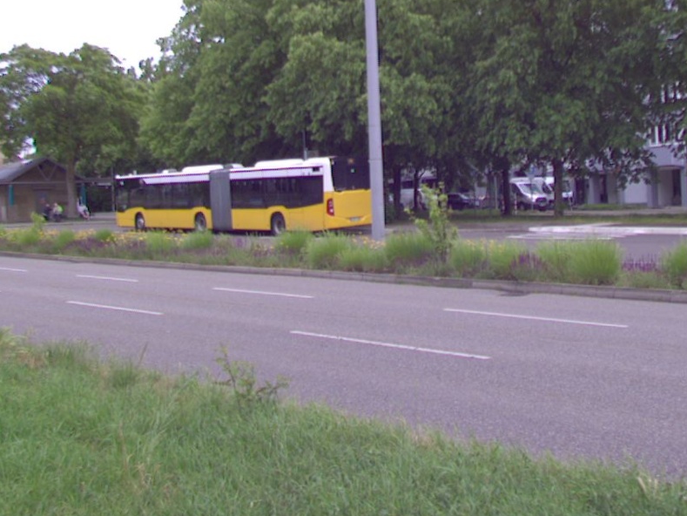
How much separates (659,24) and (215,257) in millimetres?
18736

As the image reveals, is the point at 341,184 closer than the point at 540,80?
Yes

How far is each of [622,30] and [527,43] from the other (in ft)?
12.6

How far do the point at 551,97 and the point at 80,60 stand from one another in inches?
1424

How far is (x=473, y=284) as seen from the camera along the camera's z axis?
16820 millimetres

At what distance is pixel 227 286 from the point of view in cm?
1990

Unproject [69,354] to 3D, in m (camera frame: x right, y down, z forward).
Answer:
(-3.09, 1.05, 10.09)

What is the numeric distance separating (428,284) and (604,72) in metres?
20.1

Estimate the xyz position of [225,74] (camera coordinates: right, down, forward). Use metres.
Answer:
(-5.56, -8.55, 41.48)

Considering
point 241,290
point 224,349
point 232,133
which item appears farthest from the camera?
point 232,133

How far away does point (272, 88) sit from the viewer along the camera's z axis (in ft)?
137

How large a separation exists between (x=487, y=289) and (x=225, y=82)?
28.0m

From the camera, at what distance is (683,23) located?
30.9 m

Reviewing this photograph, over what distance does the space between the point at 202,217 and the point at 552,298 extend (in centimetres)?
2690

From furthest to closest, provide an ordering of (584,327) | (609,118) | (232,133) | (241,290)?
(232,133) > (609,118) > (241,290) > (584,327)

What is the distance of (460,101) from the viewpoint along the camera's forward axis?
121 feet

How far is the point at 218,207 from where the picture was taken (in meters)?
38.9

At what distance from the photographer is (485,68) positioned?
34.9 m

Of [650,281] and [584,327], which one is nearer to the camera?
[584,327]

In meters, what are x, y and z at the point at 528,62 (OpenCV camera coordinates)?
(7.43, -7.61, 34.04)

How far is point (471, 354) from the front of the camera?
9.51 metres

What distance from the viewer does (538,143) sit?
112ft

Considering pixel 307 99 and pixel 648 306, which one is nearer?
pixel 648 306
